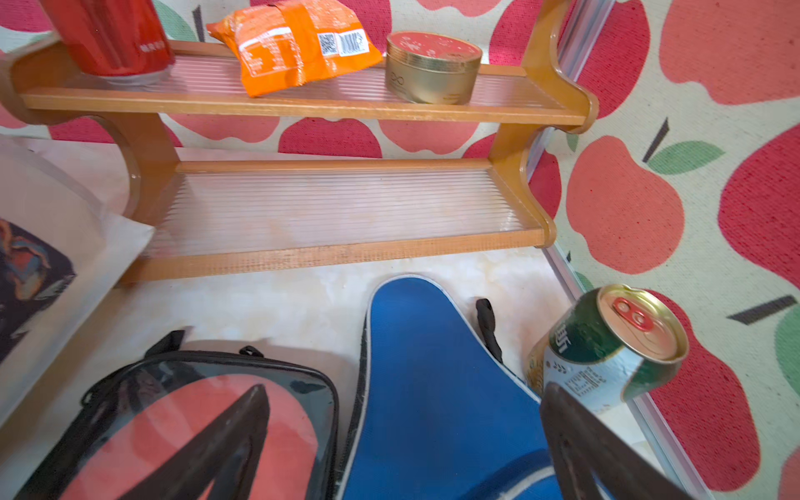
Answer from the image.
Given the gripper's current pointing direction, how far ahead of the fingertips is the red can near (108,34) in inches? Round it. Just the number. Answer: 7
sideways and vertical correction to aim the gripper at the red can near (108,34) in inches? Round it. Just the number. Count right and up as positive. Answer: (-9, +5)
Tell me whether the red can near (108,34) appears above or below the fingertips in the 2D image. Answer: above
